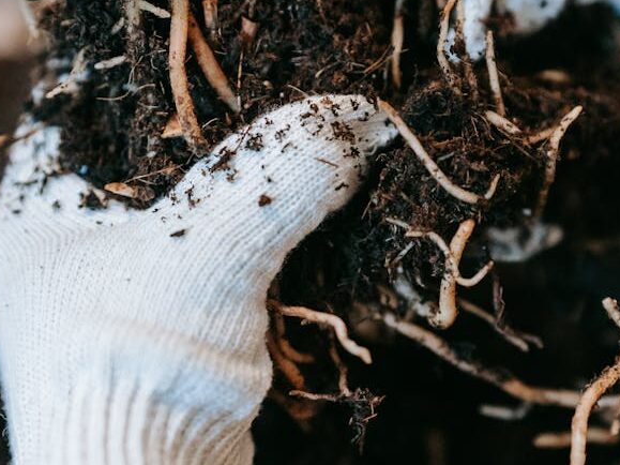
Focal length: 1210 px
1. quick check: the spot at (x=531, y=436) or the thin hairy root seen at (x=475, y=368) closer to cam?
The thin hairy root seen at (x=475, y=368).
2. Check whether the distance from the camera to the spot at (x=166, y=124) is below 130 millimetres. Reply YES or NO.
NO.
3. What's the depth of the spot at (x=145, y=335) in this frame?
269 millimetres.
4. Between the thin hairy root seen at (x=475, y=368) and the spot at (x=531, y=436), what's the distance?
65 millimetres.
